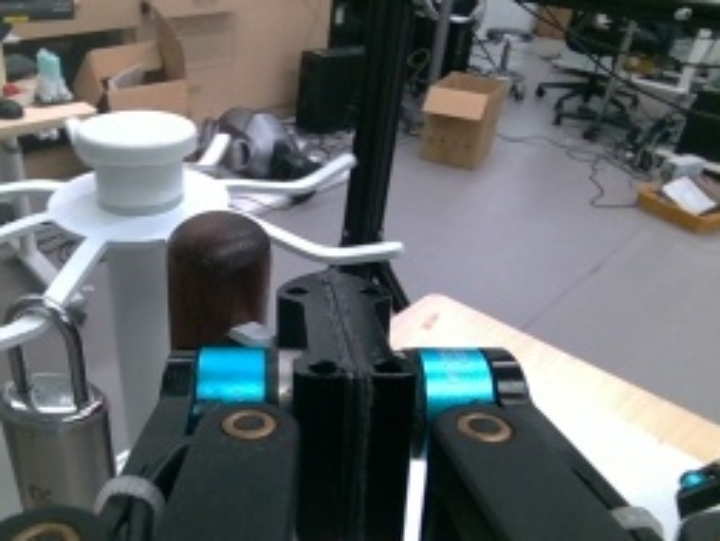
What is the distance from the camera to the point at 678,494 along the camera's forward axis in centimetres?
54.3

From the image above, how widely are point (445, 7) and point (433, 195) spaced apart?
1.538 m

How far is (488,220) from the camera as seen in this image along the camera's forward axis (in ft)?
9.069

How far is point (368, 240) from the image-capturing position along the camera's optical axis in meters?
1.678

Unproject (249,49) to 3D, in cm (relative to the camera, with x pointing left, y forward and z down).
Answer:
(57.4, 314.3, -112.4)

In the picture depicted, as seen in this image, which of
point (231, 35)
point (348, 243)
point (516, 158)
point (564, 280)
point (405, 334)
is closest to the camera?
point (405, 334)

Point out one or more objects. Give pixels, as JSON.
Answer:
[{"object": "dark brown handle", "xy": [220, 277]}]

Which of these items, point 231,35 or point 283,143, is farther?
point 231,35

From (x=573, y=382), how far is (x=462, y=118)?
2484 millimetres

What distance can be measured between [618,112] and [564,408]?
12.483ft

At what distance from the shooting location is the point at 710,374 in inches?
78.04

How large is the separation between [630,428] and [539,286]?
1.635 m

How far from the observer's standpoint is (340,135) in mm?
3489

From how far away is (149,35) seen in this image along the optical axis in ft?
8.438

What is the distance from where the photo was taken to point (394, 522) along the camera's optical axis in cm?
8.7

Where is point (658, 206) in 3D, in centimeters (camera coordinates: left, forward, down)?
(-129.2, 294.2, -27.7)

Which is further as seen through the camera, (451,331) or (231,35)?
(231,35)

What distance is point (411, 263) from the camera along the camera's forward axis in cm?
237.7
